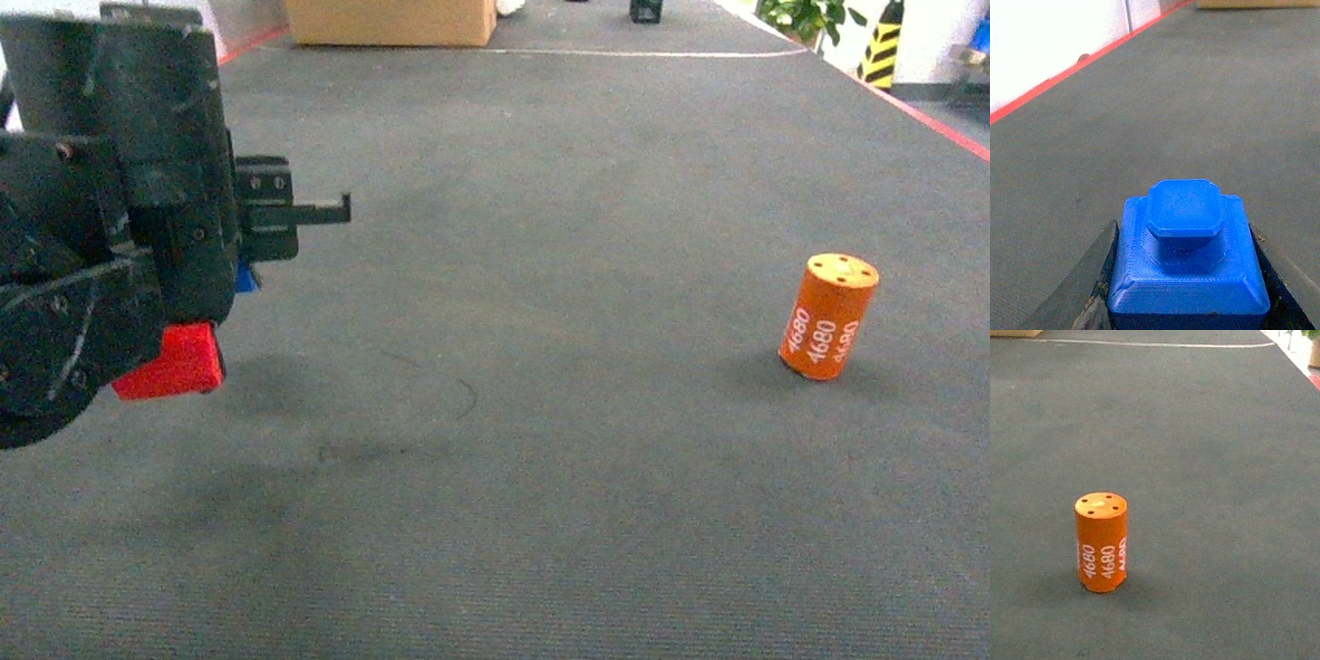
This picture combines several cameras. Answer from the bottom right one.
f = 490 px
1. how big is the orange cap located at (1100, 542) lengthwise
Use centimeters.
Roughly 9.2 centimeters.
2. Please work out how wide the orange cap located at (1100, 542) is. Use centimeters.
My estimate is 4.4 centimeters.
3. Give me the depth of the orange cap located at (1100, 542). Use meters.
0.415 meters or so.
